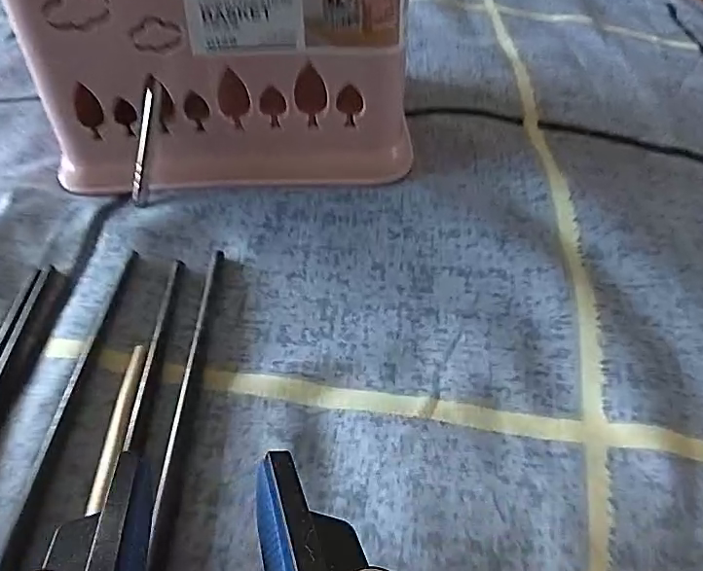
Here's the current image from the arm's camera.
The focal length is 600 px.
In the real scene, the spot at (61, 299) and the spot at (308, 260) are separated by 8.4 cm, point to point.
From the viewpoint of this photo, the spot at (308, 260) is 19.6 cm away.
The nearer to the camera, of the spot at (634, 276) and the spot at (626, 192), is the spot at (634, 276).
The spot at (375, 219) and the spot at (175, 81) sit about 8.5 cm from each other.
